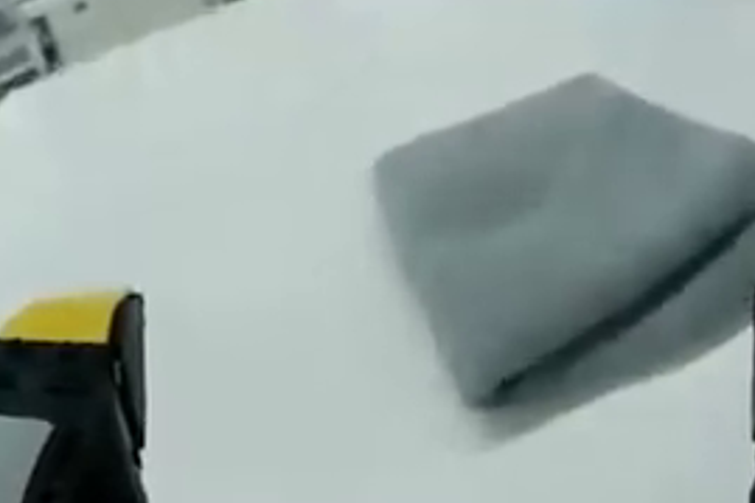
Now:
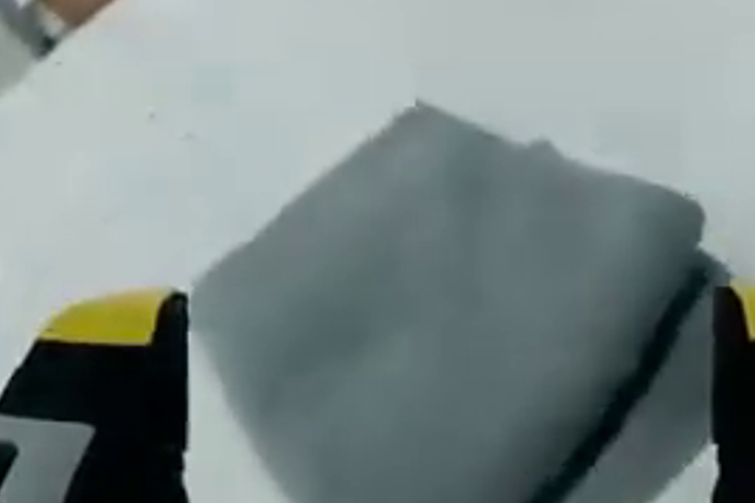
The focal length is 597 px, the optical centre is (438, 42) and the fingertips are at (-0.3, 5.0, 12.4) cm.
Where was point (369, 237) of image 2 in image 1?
[529, 146]
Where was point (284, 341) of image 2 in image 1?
[443, 197]
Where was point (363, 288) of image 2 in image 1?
[519, 170]
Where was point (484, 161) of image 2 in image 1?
[627, 112]
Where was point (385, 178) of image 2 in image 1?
[552, 114]
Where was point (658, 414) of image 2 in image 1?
[718, 287]
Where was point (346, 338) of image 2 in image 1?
[497, 197]
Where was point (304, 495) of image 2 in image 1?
[428, 299]
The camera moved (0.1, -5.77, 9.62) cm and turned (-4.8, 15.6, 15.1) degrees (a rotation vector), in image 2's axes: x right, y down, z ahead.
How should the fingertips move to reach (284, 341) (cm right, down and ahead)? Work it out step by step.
Same point in image 1: (443, 197)
Lens distortion: too large to triangulate
Depth by eye ≈ 21.5 cm
Right of the camera ≈ -6.2 cm
Down from the camera ≈ 12.2 cm
Offset = (right, down, depth) − fingertips = (-6.2, 12.2, 21.5) − (-0.3, 5.0, 12.4) = (-5.9, 7.2, 9.1) cm
If I closed now, would that point be between the fingertips? no
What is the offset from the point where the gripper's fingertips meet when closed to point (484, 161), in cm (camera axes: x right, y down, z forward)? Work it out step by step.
Same point in image 1: (627, 112)
Lens distortion: small
Corrected for the turn = (627, 112) rotated by (4.8, -15.6, -15.1) degrees = (464, 32)
Parallax in y = 32 − 161 = -129 px
Pixels from centre = 32 − 42 = -10 px
Depth = (focal length × move down − pixels from centre × move ahead) ÷ parallax = (597 × (-5.77) − (-10) × 9.62) ÷ (-129) = (-3444.69 − (-96.2)) ÷ (-129) = -3348.49 ÷ (-129) = 26.0 cm
Right of the camera = (x − centre x) × depth ÷ focal length = (484 − 438) × 26.0 ÷ 597 = 2.0 cm
Down from the camera = (y − centre y) × depth ÷ focal length = (161 − 42) × 26.0 ÷ 597 = 5.2 cm
Offset = (right, down, depth) − fingertips = (2.0, 5.2, 26.0) − (-0.3, 5.0, 12.4) = (2.3, 0.2, 13.6) cm
If I closed now, would that point be between the fingertips? no
